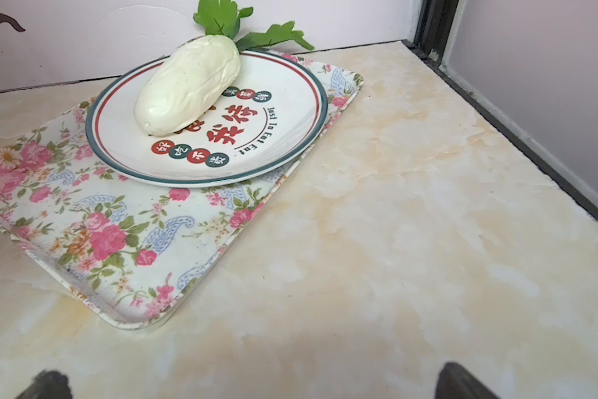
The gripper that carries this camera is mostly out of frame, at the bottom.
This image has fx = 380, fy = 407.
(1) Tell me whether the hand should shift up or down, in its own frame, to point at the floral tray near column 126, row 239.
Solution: down
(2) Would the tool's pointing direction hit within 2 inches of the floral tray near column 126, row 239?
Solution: nope
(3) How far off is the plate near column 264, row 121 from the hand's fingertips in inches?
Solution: 9.9
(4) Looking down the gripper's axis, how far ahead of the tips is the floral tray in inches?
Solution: 5.6
